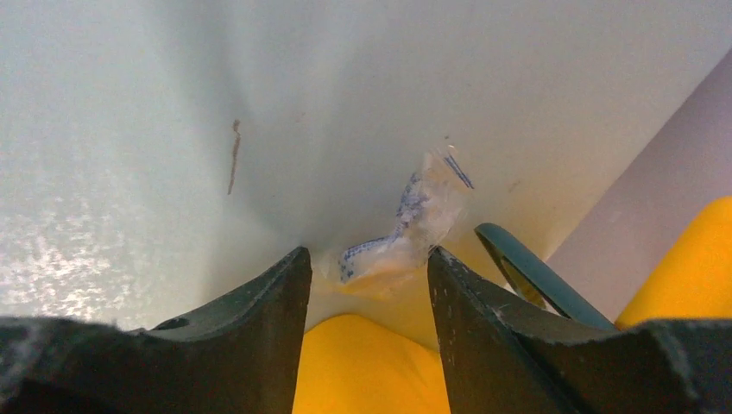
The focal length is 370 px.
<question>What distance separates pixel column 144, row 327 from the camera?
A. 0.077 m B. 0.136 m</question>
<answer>B. 0.136 m</answer>
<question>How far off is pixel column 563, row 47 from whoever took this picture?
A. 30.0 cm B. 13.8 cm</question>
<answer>B. 13.8 cm</answer>
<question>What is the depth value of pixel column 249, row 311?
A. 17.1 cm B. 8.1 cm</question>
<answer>B. 8.1 cm</answer>
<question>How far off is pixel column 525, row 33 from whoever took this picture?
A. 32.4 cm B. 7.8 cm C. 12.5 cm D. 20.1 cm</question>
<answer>C. 12.5 cm</answer>
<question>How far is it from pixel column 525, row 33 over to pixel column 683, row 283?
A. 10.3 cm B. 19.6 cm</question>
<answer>A. 10.3 cm</answer>
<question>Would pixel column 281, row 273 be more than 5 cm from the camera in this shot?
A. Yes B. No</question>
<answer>A. Yes</answer>
